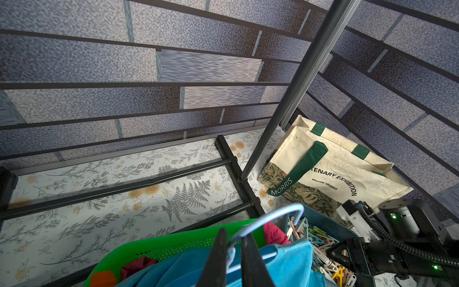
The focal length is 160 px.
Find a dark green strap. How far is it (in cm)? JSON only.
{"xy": [318, 151], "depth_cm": 43.8}
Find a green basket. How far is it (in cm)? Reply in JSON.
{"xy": [160, 247], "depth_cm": 31.0}
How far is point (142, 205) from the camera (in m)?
0.428
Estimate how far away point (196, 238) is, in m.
0.333
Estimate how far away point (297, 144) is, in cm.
47.3
